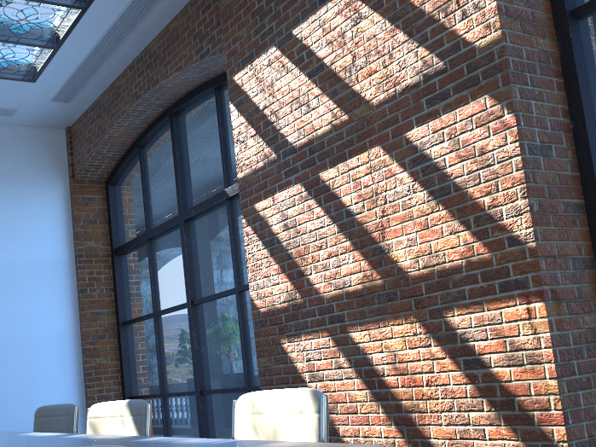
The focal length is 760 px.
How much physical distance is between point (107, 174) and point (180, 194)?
180 centimetres

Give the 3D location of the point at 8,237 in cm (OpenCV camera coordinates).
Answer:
(-314, 15, 806)

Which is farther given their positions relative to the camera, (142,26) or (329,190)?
(142,26)

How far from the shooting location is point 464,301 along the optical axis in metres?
3.67

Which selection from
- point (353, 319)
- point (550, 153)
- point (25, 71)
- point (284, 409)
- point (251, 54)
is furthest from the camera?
point (25, 71)

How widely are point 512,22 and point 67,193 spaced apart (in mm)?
6174

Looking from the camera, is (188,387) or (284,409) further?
(188,387)

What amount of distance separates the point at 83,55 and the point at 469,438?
5000mm

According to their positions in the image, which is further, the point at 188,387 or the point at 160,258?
the point at 160,258

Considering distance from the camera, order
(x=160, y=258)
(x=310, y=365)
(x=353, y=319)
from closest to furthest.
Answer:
(x=353, y=319) < (x=310, y=365) < (x=160, y=258)

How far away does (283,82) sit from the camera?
16.4 ft

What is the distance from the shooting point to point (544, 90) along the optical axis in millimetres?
3618

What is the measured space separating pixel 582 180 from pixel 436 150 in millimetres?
700

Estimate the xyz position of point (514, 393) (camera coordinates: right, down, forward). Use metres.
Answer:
(0.97, 0.77, 3.41)

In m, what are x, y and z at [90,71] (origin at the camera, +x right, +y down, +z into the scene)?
(-1.98, -1.45, 7.24)

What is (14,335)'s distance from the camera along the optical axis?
7867 mm

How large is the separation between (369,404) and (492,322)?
1025mm

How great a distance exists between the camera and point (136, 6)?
20.1 feet

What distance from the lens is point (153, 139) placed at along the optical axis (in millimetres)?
7834

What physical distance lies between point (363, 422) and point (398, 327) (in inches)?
25.1

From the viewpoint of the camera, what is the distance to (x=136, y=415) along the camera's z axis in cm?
342

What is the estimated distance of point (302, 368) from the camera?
4767 millimetres

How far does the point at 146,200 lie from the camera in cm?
793
